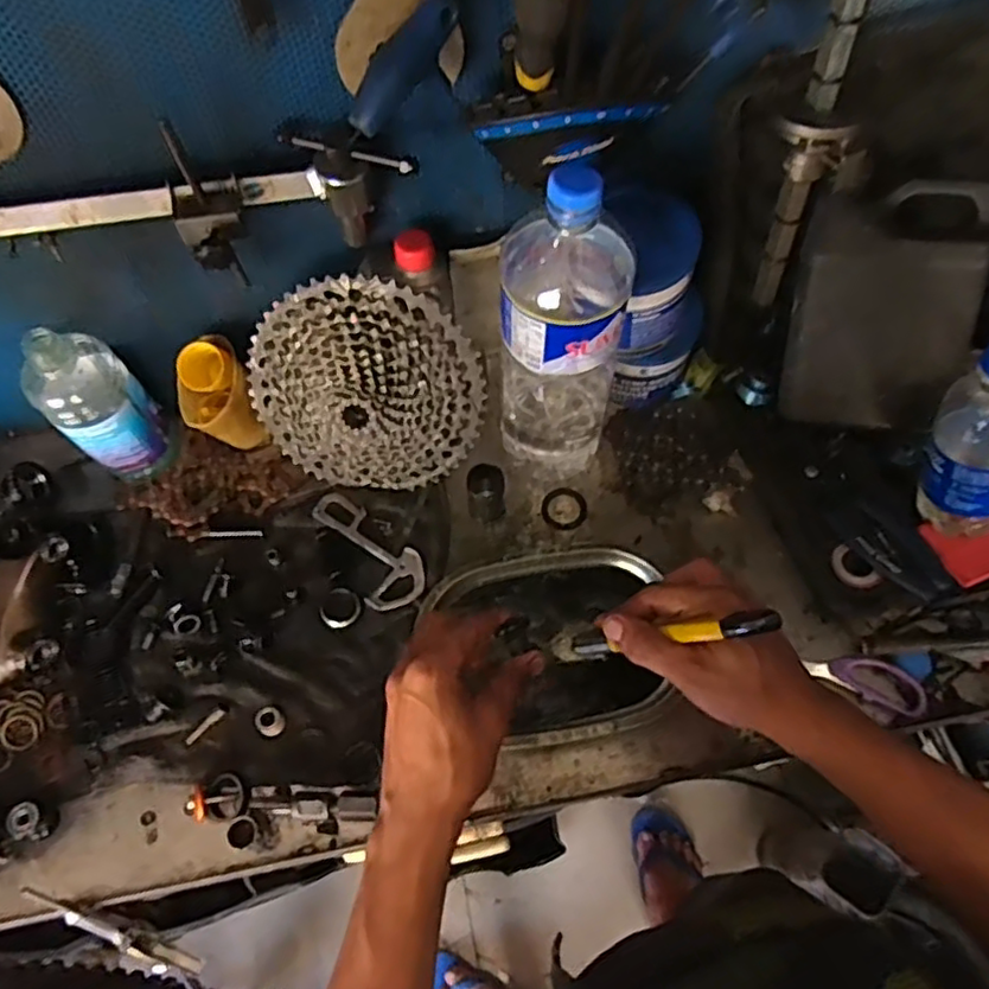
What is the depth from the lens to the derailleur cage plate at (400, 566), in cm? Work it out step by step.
Opposite edges: (336, 492), (407, 606)
Actual size across the view ≈ 11.9 cm
Size in pixels = sqrt((407 - 336)^2 + (606 - 492)^2) = 134 px
Focal length ≈ 740 px
Depth = focal length * actual size / size in pixels = 740 * 11.9 / 134 = 65.7 cm
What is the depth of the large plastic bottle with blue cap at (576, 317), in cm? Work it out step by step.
Opposite edges: (568, 163), (568, 474)
Actual size across the view ≈ 23.6 cm
Size in pixels = 474 - 163 = 311 px
Depth = focal length * actual size / size in pixels = 740 * 23.6 / 311 = 56.2 cm
